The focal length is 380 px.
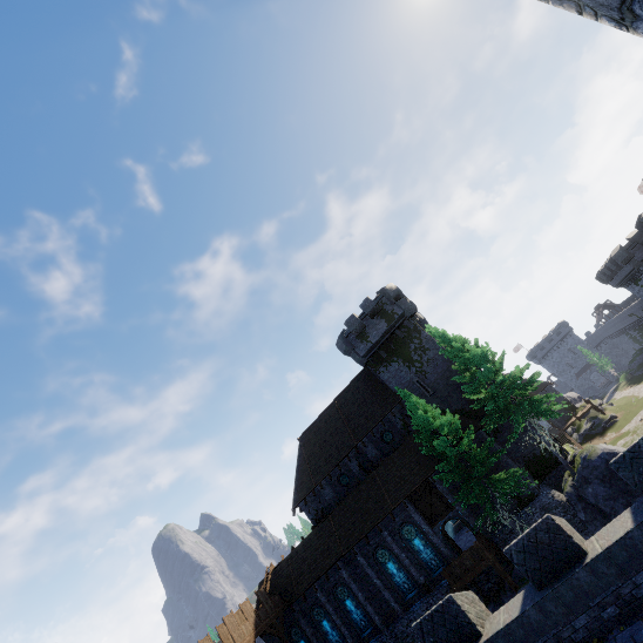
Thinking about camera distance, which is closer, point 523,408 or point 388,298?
point 523,408

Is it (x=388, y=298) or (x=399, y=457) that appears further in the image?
(x=388, y=298)

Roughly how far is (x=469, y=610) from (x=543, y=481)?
2396cm

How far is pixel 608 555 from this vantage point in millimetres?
7245

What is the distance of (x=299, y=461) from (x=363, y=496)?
9.25 metres

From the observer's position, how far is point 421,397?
32858 mm

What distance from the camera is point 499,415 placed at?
2513 cm

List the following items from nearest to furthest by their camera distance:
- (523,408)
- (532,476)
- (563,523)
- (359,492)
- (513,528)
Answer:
(563,523), (523,408), (513,528), (532,476), (359,492)

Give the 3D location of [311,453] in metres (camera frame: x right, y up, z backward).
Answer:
(-0.90, -13.66, -38.05)

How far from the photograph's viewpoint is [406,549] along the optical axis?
28.5 meters

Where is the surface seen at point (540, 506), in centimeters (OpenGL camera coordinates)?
(1495, -1260, -2482)

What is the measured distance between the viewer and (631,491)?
852 inches

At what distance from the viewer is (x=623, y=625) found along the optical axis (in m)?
6.88

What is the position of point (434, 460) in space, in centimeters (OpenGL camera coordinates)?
(885, -1081, -2848)

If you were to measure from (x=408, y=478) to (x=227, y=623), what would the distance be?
17028 millimetres

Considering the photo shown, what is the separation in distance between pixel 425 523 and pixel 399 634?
8.35 m

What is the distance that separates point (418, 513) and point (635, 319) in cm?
6560

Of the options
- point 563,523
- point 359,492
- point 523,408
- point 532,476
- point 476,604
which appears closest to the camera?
point 563,523

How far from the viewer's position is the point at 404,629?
26970 mm

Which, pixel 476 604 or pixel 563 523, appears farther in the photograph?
pixel 476 604

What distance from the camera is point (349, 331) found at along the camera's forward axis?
36371mm

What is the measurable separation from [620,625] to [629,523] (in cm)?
189

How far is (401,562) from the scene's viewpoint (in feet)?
93.3
